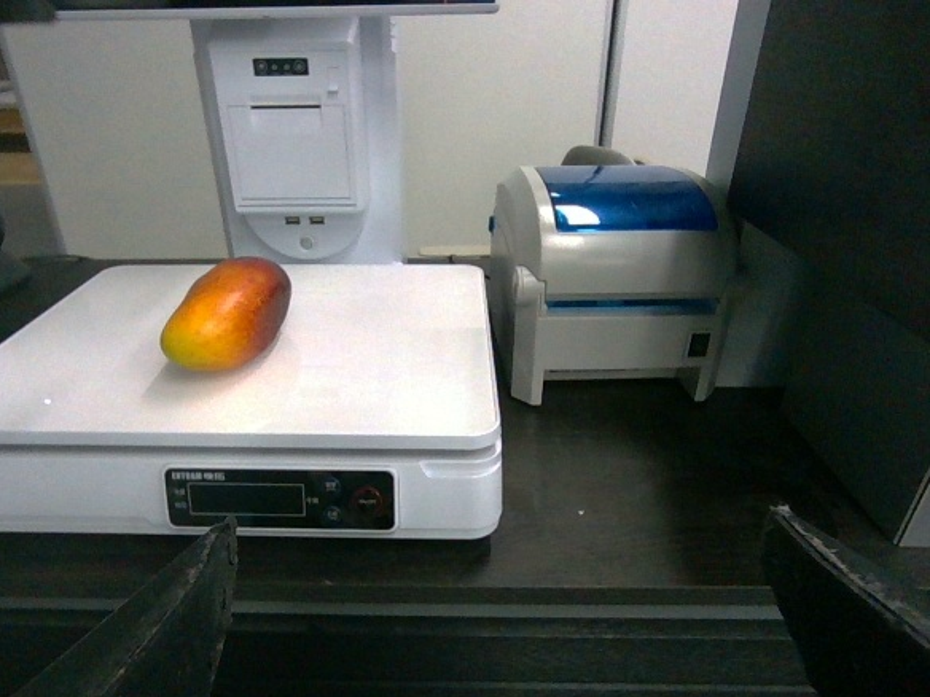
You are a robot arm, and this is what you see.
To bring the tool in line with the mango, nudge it left.
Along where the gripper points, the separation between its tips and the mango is 290 millimeters.
